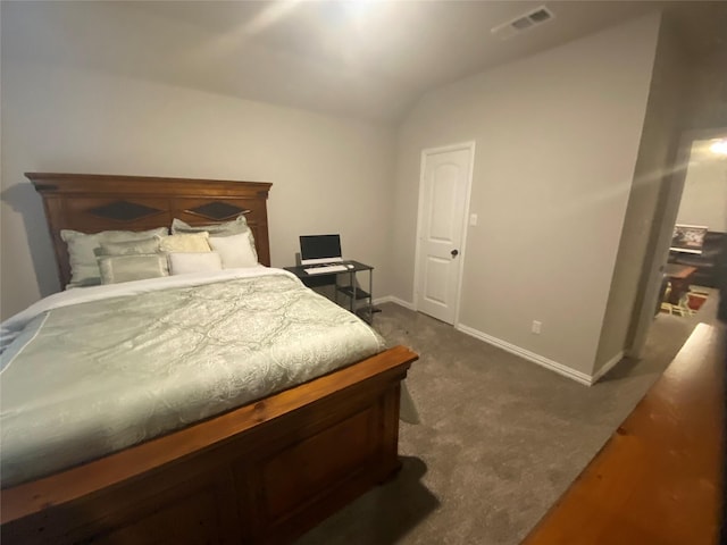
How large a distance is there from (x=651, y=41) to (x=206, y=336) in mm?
3103

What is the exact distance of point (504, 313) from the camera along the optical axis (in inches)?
113

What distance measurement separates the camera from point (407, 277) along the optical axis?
13.0 ft

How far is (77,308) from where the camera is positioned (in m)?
1.64

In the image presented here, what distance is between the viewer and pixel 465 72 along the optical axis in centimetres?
276

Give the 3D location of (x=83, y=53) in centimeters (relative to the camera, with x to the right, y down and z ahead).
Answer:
(-199, -155, 211)

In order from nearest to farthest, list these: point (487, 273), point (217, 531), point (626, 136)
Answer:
point (217, 531) < point (626, 136) < point (487, 273)

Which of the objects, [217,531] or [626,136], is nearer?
[217,531]

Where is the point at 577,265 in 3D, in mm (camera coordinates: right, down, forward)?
(1689, -58, 2342)

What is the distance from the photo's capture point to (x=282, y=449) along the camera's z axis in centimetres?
114

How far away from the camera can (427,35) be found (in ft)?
7.32

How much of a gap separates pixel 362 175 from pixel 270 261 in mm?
1556

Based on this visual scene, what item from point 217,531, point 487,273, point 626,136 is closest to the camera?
point 217,531

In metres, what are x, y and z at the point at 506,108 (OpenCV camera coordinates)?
(1.26, -1.45, 2.62)

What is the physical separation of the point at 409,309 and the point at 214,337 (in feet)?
9.59

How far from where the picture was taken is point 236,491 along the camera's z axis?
42.1 inches

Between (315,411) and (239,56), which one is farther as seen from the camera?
(239,56)

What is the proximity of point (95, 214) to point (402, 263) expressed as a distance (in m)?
3.13

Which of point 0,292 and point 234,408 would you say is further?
point 0,292

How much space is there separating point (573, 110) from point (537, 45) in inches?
22.4

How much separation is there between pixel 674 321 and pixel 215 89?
18.3 feet

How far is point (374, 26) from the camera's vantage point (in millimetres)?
2154

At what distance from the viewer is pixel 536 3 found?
1.83 metres
